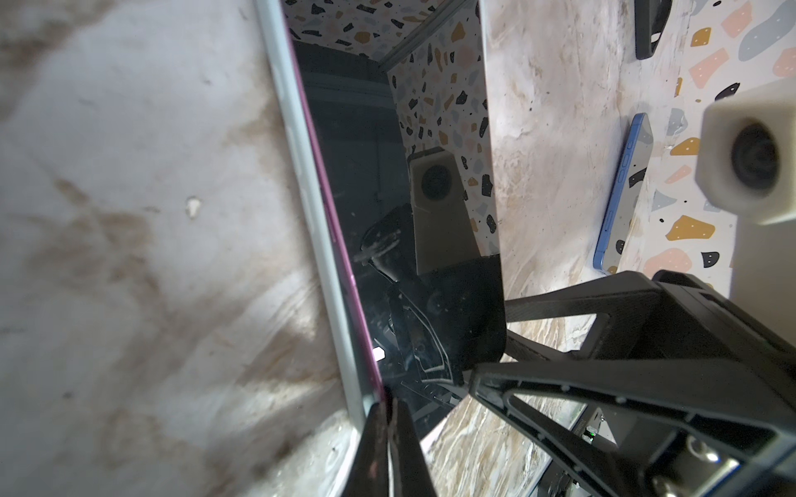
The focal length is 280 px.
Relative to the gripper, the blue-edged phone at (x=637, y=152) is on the right.
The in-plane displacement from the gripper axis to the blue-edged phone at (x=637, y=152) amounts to 0.242m to the right and 0.054m up.
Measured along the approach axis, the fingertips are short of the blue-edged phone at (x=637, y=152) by 0.224m.
